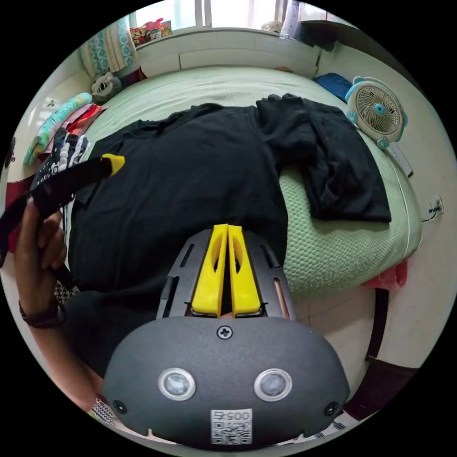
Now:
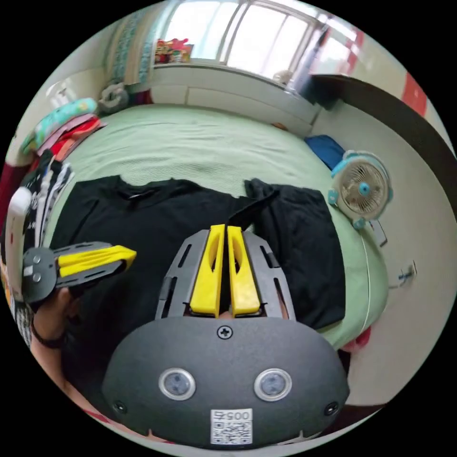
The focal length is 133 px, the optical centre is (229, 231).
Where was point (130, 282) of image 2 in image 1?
[166, 182]
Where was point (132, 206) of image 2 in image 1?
[159, 133]
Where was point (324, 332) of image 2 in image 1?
[378, 234]
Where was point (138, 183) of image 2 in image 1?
[161, 118]
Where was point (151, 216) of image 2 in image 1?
[180, 132]
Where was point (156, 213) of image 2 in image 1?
[185, 129]
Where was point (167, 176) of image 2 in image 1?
[187, 106]
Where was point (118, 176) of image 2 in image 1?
[139, 120]
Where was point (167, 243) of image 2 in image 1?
[202, 142]
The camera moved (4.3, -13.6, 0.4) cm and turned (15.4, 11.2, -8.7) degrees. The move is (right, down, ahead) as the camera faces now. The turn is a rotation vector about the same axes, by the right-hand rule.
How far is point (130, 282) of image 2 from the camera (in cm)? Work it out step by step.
Same point in image 1: (166, 182)
Lens distortion: too large to triangulate
Depth ≈ 18.7 cm
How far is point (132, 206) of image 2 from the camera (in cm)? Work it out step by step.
Same point in image 1: (159, 133)
Lens distortion: too large to triangulate
Depth ≈ 26.0 cm
